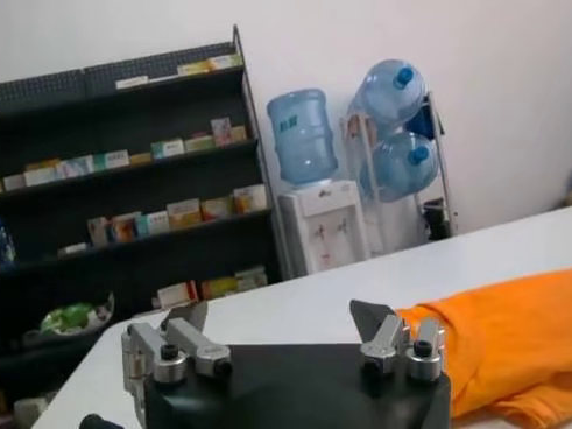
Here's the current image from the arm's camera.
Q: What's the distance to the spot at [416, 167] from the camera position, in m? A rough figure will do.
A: 1.63 m.
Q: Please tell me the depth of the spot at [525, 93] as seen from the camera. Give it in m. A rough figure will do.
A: 2.21 m.
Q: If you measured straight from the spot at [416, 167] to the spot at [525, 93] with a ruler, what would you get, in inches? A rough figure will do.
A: 43 in.
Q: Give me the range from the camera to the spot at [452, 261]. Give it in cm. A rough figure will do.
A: 60 cm.
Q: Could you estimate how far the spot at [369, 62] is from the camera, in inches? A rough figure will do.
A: 79 in.
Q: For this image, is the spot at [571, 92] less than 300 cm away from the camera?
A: Yes.
